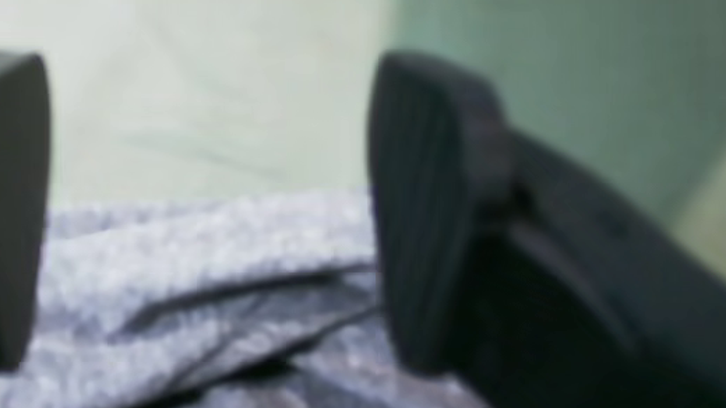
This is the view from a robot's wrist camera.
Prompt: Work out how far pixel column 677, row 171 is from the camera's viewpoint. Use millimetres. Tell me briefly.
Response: 256 mm or so.

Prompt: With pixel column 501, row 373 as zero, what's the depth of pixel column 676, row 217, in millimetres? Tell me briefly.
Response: Around 161 mm, I think.

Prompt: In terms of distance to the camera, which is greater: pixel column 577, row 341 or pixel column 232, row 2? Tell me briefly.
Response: Pixel column 232, row 2.

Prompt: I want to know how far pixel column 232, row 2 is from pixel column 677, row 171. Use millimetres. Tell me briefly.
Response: Close to 163 mm.

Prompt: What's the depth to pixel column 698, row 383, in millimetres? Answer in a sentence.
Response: It's 63 mm away.

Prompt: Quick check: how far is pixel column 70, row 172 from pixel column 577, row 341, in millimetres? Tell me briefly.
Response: Approximately 228 mm.

